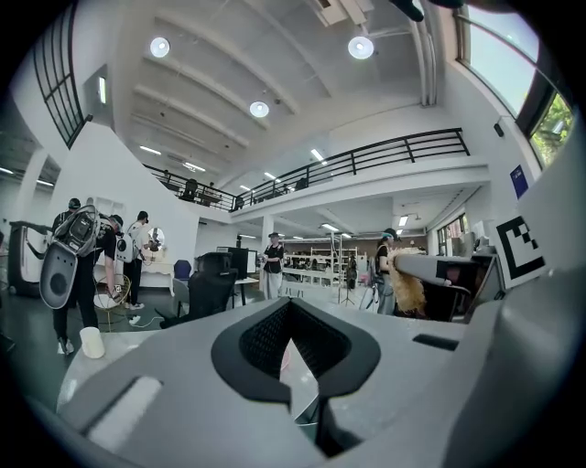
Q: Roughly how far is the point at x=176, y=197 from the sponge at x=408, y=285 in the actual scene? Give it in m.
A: 4.13
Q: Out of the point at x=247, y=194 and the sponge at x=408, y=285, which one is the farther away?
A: point at x=247, y=194
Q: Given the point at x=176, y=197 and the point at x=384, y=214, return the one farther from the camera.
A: point at x=384, y=214
